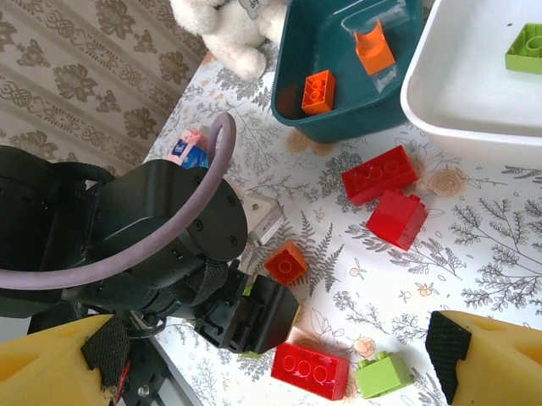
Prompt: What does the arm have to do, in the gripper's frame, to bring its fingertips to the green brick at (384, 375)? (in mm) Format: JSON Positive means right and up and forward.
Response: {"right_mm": 79, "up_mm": -140, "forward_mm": 90}

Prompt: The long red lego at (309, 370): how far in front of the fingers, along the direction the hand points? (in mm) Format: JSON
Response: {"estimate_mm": 123}

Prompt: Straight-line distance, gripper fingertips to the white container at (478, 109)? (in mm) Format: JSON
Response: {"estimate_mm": 297}

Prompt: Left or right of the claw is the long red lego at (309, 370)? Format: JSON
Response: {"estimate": "right"}

